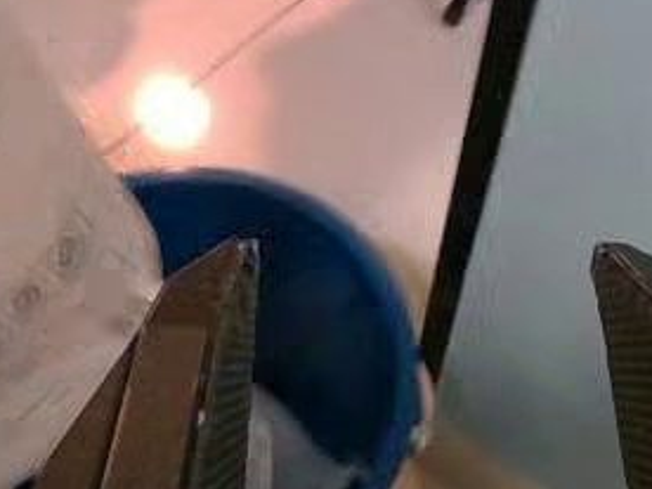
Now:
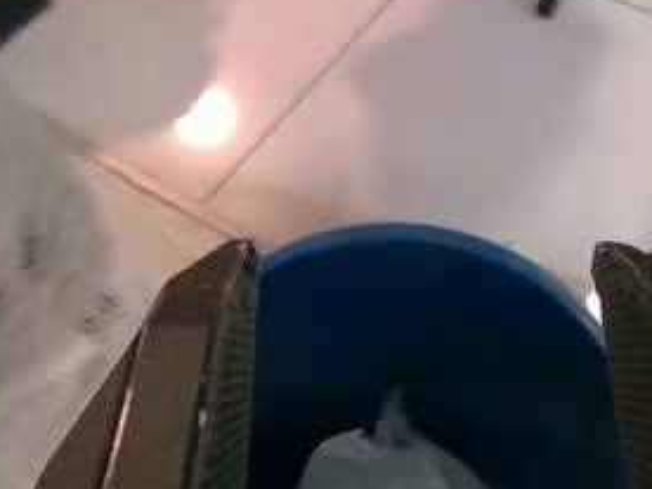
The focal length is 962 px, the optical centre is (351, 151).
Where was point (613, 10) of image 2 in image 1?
hidden
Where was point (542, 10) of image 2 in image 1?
[448, 18]
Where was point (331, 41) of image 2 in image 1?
[247, 25]
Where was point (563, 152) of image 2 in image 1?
[444, 148]
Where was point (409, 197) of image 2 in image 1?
[293, 174]
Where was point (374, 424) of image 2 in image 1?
hidden
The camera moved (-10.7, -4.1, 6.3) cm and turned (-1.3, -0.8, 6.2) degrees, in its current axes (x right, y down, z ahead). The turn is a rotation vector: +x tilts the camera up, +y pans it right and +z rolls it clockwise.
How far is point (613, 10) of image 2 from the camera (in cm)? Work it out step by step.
Match in image 1: hidden, so can't triangulate
Depth ≈ 114.7 cm
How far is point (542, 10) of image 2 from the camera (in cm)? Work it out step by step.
Match in image 1: (448, 18)
Lens distortion: small
Without the rotation = (448, 18) rotated by (1.3, 0.8, -6.2) degrees = (446, -15)
Shift in x = 446 − 542 = -96 px
Pixels from centre = 446 − 351 = 95 px
Depth = (focal length × move right − pixels from centre × move ahead) / shift = (962 × (-10.7) − 95 × 6.3) / (-96) = (-10293.4 − 598.5) / (-96) = -10891.9 / (-96) = 113.5 cm
